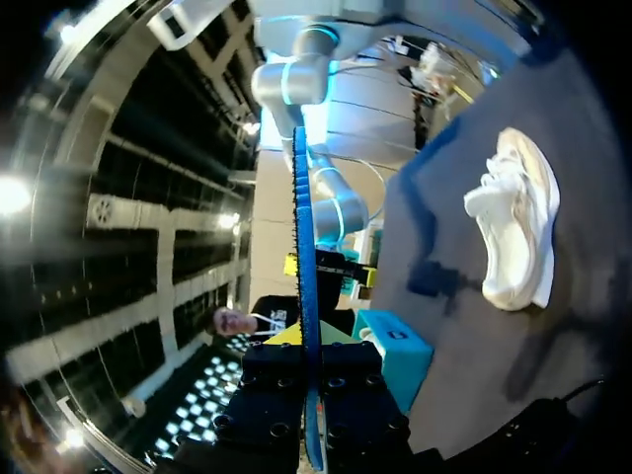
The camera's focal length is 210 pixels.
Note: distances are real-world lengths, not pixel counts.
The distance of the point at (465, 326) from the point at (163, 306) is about 5.50m.
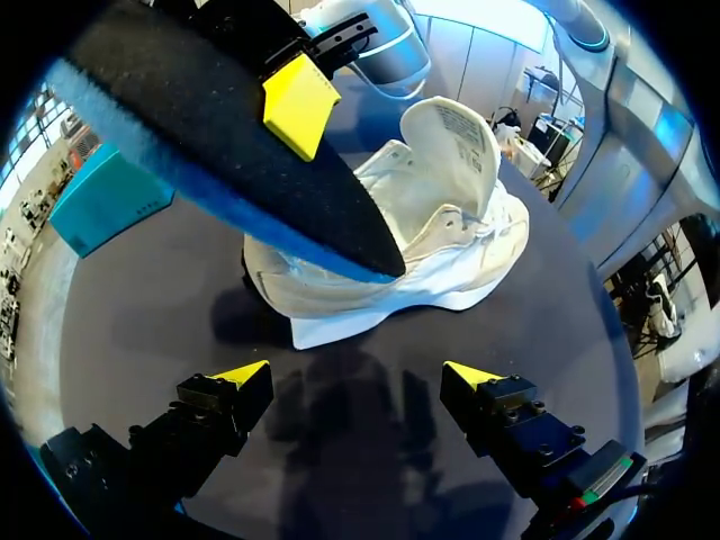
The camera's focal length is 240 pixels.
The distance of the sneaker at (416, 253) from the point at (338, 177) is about 0.07m.
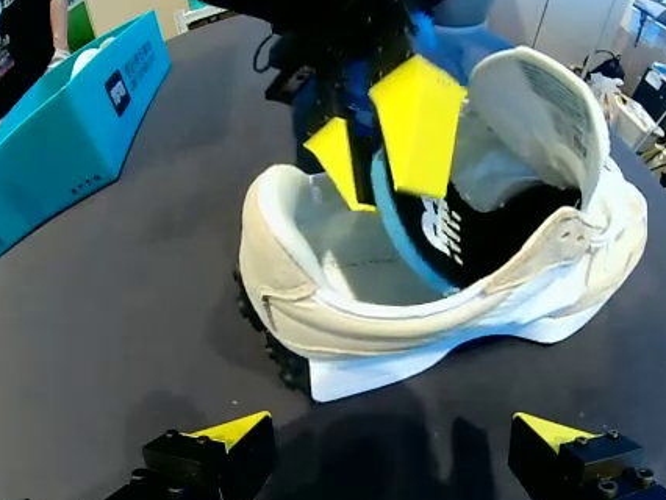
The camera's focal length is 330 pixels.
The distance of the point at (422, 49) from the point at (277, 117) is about 0.27m.
